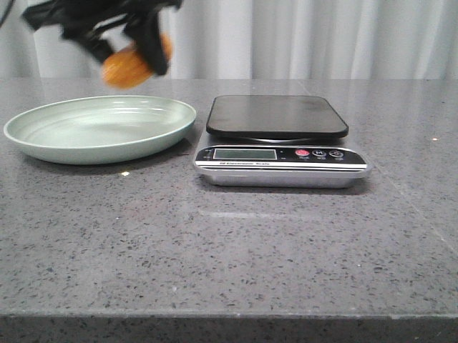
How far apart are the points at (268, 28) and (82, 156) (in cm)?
62.5
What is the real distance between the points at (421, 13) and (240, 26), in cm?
38.8
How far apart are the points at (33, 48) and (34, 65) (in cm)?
3.9
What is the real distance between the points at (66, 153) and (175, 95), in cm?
49.9
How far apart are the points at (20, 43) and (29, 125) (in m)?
0.540
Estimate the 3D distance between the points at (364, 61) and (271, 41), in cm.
21.0
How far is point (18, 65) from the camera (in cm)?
80.3
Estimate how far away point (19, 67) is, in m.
0.807
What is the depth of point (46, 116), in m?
0.430
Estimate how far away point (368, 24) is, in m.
0.717
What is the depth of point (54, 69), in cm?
76.4
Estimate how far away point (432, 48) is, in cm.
73.3
